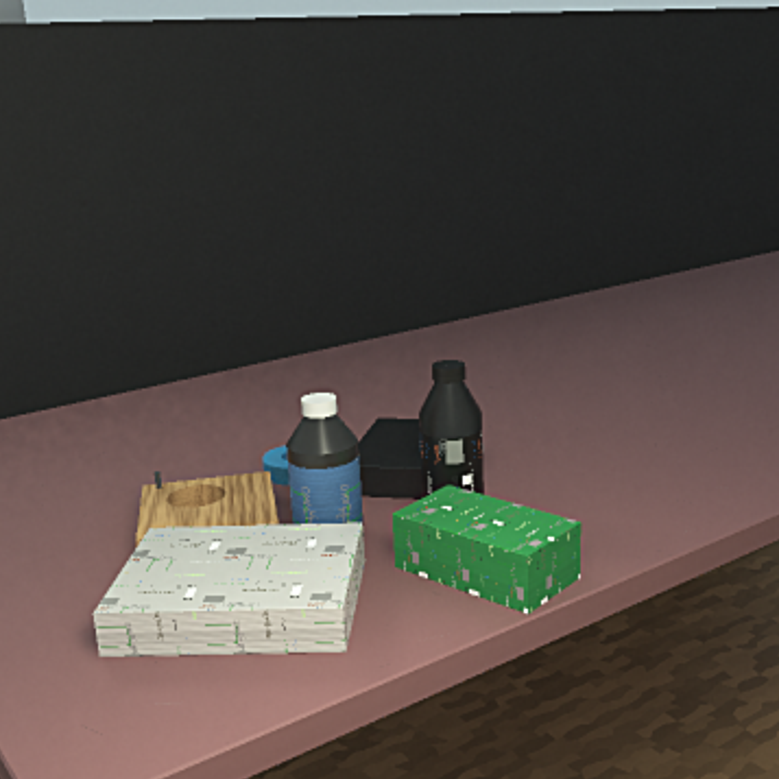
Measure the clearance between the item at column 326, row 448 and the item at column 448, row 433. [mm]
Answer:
about 59 mm
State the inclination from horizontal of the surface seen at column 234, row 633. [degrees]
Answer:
about 90°
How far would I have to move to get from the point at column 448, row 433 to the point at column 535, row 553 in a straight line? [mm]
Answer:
about 171 mm
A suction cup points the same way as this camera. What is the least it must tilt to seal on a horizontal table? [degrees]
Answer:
about 73°
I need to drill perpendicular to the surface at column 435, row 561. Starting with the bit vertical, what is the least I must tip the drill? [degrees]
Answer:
about 90°
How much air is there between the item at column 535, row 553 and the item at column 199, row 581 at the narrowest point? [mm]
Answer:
about 27 mm
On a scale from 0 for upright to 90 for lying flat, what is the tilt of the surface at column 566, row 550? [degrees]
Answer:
about 0°
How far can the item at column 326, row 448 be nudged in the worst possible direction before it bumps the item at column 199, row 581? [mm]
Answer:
about 19 mm
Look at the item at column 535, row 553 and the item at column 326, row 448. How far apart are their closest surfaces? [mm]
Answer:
about 57 mm
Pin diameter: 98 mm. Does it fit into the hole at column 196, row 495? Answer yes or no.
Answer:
no
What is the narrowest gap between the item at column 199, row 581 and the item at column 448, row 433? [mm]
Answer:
about 89 mm
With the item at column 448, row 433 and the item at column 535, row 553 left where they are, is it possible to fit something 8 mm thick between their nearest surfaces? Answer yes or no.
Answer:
yes
